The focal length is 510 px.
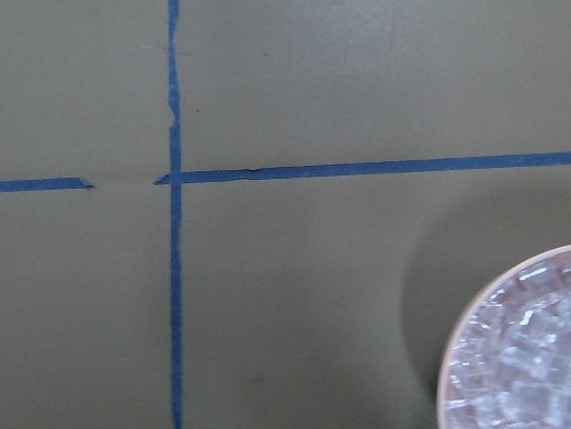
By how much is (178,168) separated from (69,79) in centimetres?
12.8

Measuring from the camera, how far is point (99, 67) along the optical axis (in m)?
0.446

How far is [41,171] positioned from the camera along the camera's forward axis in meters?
0.448

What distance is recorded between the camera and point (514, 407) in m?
0.348

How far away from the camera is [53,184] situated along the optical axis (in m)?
0.446

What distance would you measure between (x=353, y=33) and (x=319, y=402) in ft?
1.006

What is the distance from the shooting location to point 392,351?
41.1 cm

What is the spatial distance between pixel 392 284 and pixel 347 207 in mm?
72

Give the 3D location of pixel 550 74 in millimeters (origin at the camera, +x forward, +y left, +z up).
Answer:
(407, -214, 113)

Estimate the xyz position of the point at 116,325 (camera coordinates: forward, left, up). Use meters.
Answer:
(0.435, 0.145, -0.095)

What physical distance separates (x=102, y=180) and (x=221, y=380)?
0.655ft

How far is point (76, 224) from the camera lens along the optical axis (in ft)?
1.451

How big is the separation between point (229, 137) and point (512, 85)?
23.6 centimetres

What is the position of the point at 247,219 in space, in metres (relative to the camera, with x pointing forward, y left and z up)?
(0.428, 0.032, -0.005)

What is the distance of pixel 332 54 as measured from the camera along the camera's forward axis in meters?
0.426

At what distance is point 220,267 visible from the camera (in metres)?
0.428

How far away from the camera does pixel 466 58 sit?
41.5 centimetres

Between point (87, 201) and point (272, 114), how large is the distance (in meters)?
0.178
